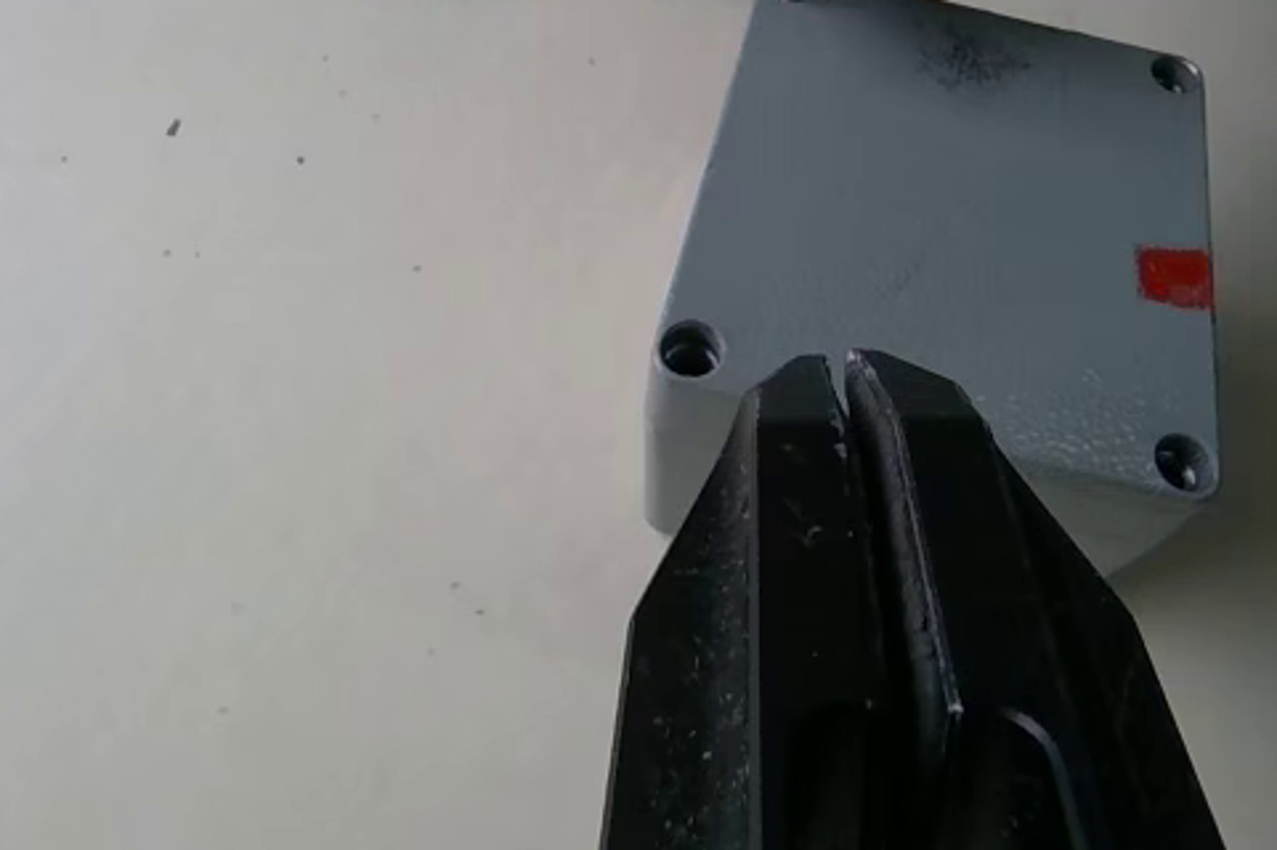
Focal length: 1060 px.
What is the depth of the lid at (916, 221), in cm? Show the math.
Physical span ≈ 7.0 cm
Opposite edges: (707, 171), (1211, 292)
Span in pixels = √((1211 - 707)² + (292 - 171)²) = 518 px
Distance = focal length · physical span / span in pixels = 1060 · 7.0 / 518 = 14.3 cm
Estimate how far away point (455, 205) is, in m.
0.204
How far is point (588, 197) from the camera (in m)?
0.209
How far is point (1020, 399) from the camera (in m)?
0.131
